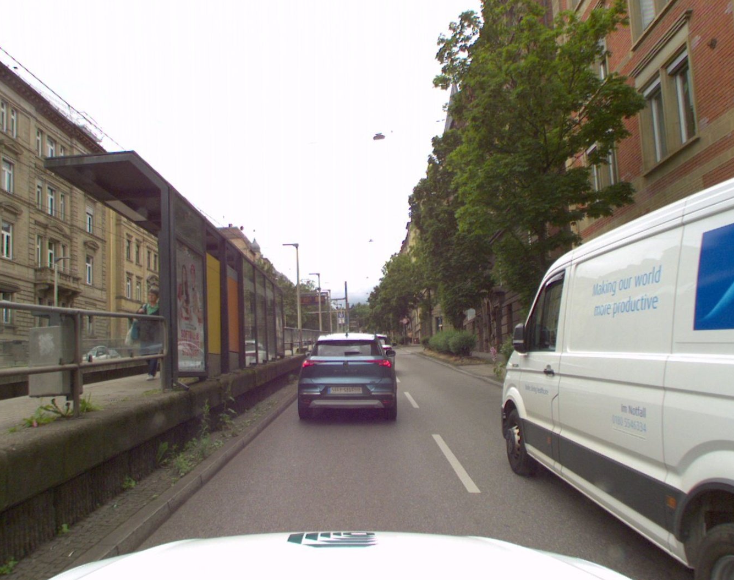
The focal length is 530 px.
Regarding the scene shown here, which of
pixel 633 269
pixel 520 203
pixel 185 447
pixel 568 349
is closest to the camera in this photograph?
pixel 633 269

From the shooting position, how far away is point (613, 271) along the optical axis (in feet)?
12.6

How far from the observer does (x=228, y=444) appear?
6.64m

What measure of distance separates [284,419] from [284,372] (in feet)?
15.1

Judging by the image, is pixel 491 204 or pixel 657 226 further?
pixel 491 204

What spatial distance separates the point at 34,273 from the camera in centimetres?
3296

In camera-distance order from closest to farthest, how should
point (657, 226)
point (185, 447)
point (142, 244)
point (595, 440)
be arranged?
point (657, 226) < point (595, 440) < point (185, 447) < point (142, 244)

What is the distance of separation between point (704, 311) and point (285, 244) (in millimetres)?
18140

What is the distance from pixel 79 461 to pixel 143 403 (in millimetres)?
1282

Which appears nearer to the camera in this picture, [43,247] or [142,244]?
[43,247]

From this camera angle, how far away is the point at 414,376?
754 inches

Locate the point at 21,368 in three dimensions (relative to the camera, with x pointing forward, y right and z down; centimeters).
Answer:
(347, -240, 54)

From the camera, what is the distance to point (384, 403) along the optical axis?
8.63 m

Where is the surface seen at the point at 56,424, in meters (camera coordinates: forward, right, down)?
(3.79, -2.36, 1.00)

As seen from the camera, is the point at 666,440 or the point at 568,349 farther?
the point at 568,349

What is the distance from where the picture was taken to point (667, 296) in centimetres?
315

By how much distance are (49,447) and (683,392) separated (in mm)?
3825

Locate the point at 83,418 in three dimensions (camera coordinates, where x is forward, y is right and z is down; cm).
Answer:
(403, -229, 102)

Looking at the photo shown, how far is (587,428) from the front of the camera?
13.0 feet

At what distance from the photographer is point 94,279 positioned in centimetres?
4032

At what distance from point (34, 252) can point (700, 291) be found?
38219mm

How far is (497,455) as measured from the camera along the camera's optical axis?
6642 mm

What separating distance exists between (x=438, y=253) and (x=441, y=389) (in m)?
12.9
